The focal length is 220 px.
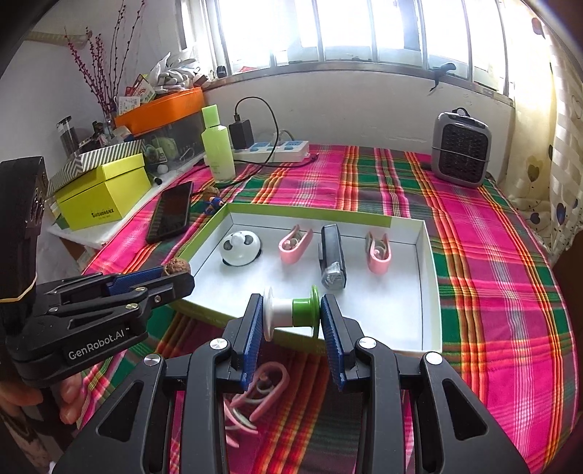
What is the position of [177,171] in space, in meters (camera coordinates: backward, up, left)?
(-0.531, 0.198, 0.303)

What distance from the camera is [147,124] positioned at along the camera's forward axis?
449 millimetres

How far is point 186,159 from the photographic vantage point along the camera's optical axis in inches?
22.66

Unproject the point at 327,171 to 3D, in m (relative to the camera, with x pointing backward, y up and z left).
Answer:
(-0.392, 0.134, -0.069)

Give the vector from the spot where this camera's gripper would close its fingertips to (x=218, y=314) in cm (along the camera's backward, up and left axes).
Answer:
(-3.3, -1.7, 5.6)

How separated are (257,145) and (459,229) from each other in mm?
449

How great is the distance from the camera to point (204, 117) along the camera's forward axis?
0.334 meters

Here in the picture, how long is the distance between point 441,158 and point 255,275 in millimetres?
368

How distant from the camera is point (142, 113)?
425 millimetres

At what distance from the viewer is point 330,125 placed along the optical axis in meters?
0.543

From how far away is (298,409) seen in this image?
130 mm

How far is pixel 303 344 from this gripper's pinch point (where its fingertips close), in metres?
0.038

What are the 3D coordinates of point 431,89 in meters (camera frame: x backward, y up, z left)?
(-0.376, 0.391, -0.359)

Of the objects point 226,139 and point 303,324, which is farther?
point 226,139

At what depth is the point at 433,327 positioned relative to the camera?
134 millimetres

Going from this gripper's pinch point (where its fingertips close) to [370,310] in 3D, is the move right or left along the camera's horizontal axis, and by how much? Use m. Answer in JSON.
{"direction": "right", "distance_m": 0.070}

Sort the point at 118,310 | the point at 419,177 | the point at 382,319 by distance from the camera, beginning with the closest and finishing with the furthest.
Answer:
the point at 118,310 → the point at 382,319 → the point at 419,177

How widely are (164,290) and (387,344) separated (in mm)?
170

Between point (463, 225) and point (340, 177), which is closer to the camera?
point (463, 225)

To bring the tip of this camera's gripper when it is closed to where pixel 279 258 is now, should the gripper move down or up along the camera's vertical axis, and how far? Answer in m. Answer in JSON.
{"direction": "up", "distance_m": 0.022}

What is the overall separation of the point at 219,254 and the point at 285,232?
84 mm

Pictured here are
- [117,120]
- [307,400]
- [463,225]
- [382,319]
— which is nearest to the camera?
[307,400]

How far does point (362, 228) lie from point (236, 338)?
0.637 ft

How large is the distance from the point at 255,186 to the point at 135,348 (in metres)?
0.308

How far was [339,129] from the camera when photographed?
544mm

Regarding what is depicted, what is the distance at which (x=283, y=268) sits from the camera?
230 mm

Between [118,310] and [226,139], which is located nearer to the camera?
[118,310]
